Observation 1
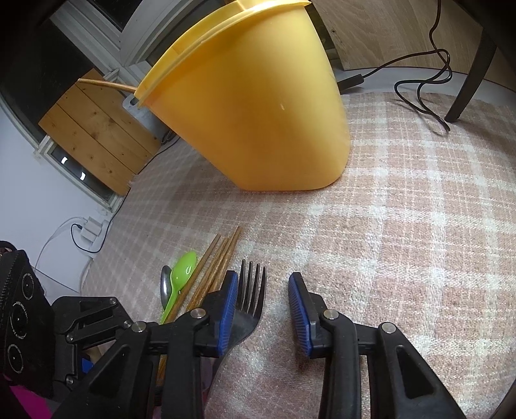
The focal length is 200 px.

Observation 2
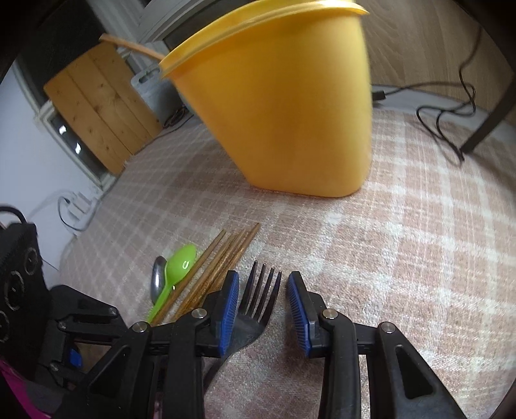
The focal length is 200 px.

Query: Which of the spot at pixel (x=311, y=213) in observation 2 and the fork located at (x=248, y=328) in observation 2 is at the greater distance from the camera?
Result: The spot at pixel (x=311, y=213) in observation 2
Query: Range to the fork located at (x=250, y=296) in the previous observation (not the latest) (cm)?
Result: 13.5 cm
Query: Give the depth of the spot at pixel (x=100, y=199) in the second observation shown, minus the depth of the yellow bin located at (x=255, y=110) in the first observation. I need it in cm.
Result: 34.8 cm
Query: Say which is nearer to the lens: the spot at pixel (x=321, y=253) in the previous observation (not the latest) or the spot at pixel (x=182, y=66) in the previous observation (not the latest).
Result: The spot at pixel (x=182, y=66) in the previous observation (not the latest)
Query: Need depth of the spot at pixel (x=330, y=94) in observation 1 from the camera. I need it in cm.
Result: 10.1 cm
